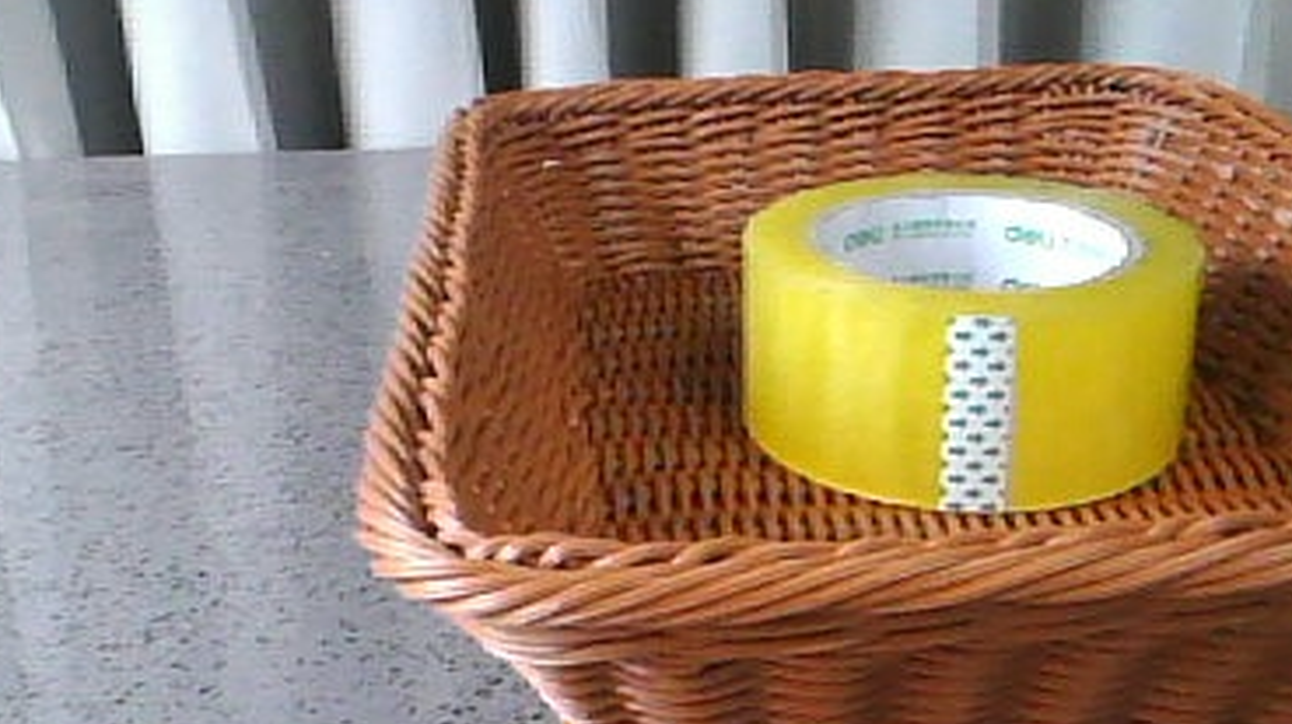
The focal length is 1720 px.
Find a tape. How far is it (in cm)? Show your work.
Pixel: (968, 341)
Endpoints: (744, 342), (1192, 342)
Apparent size = 1192 - 744 = 448 px
Real size: about 10.6 cm
Distance from the camera = focal length * real size / apparent size = 1720 * 10.6 / 448 = 40.7 cm
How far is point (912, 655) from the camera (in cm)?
27.5
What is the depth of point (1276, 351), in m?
0.444
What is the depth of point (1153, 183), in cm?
53.8
